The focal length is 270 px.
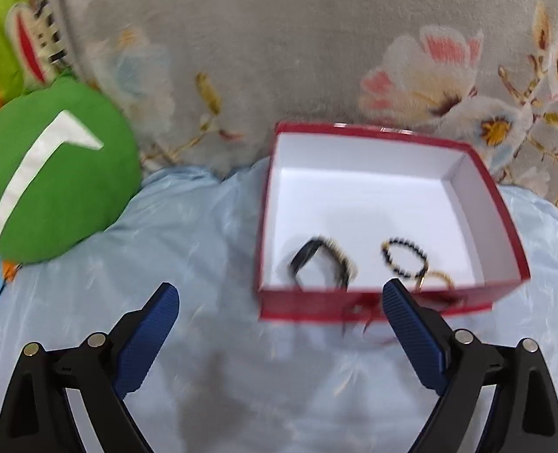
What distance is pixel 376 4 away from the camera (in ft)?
0.711

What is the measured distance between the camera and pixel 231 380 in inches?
9.30

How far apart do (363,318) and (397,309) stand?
0.665 feet

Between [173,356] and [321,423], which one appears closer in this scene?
[321,423]

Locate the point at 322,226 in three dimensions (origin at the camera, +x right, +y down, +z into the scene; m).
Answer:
(0.059, 0.000, 0.366)

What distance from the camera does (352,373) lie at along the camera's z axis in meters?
0.244

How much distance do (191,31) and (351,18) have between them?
0.201 metres

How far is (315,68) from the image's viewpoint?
0.304 metres

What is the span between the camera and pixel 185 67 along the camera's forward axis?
0.305 meters

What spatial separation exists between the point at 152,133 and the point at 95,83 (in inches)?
5.88

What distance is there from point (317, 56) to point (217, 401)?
41.0 cm

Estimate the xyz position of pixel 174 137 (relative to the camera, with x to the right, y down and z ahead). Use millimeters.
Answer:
(-176, -147, 409)

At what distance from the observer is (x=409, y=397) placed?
217mm

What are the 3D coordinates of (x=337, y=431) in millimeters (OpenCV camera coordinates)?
(55, 198, 197)

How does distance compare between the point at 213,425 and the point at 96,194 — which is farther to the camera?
the point at 96,194

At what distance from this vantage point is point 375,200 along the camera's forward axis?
39.1 cm

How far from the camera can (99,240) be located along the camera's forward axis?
35.9cm

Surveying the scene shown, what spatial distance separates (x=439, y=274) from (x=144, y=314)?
1.166 feet

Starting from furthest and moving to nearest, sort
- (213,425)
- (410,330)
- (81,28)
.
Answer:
(81,28), (213,425), (410,330)

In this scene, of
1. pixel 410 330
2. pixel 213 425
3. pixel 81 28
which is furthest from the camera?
pixel 81 28

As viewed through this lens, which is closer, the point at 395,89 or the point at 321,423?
the point at 321,423

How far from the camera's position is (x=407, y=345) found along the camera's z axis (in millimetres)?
85

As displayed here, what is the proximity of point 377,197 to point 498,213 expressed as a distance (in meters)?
0.195
